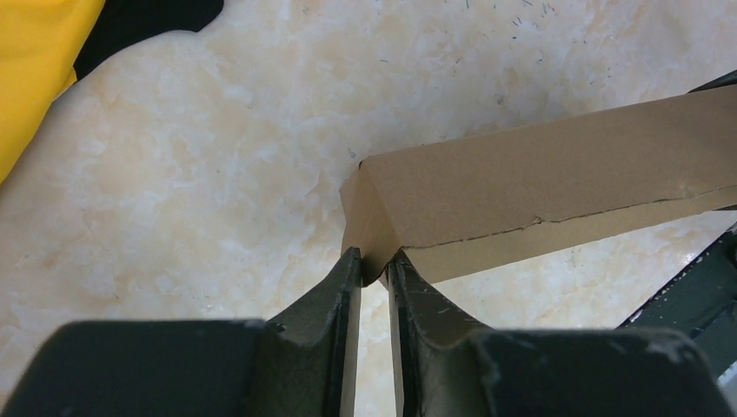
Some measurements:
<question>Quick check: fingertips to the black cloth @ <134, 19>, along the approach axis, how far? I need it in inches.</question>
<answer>Along the gripper's pointing direction, the black cloth @ <134, 19> lies ahead of the fingertips by 9.3 inches.</answer>
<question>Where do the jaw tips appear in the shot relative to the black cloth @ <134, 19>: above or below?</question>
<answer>In the shot, the jaw tips are below the black cloth @ <134, 19>.</answer>
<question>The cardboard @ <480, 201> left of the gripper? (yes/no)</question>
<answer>No.</answer>
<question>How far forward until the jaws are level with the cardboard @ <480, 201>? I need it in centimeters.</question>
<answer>The forward offset of the cardboard @ <480, 201> from the gripper's fingertips along the tool axis is 1.8 centimeters.</answer>
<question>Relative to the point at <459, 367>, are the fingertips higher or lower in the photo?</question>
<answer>In the photo, the fingertips appear higher than the point at <459, 367>.</answer>
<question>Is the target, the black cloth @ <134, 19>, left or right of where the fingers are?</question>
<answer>To reach the black cloth @ <134, 19>, the hand has to go left.</answer>
